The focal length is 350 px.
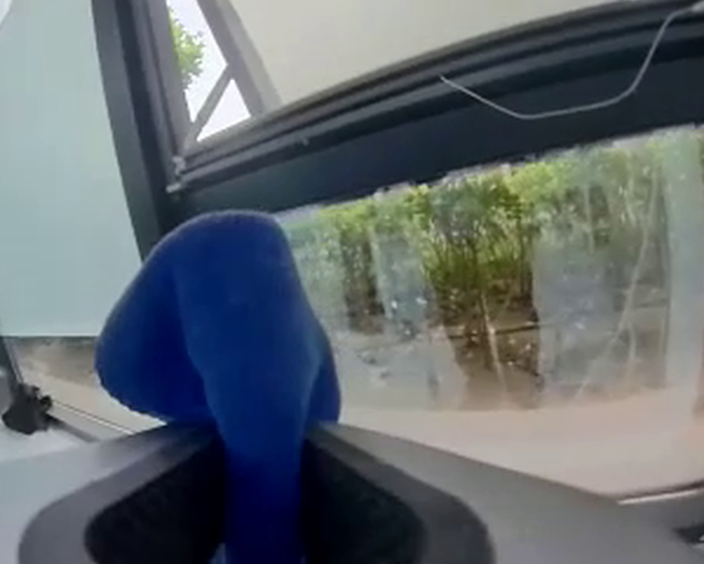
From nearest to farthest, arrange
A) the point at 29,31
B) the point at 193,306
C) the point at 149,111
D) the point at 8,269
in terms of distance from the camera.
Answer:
the point at 193,306
the point at 149,111
the point at 29,31
the point at 8,269

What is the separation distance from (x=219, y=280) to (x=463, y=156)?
371 millimetres

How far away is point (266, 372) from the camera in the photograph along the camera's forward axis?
0.300 ft

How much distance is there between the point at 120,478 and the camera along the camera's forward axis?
0.059 metres

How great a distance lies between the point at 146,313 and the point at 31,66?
49.69 inches

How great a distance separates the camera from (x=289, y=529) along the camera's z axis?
9.2 cm

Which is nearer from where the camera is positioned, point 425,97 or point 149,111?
point 425,97

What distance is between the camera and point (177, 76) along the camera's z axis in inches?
20.81

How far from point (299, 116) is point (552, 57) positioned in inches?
11.84

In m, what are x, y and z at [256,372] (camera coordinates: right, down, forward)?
(-0.024, 0.024, 0.091)

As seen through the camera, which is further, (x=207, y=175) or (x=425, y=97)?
(x=207, y=175)

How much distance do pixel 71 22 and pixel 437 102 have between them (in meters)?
0.952

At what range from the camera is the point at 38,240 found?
34.89 inches

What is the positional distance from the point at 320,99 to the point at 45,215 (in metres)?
1.002

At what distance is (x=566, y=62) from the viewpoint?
12.42 inches

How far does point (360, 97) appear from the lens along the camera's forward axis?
393 mm

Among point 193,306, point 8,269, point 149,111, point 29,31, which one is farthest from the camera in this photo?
point 8,269

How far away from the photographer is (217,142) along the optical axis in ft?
1.562

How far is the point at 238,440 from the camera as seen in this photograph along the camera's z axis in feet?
0.290

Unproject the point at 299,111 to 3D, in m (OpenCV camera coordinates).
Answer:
(-0.062, -0.220, 0.424)

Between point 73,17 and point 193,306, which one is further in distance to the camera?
point 73,17

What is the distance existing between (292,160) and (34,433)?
154.5 centimetres

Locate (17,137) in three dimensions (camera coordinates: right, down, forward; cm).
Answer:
(-110.5, -47.6, 79.4)
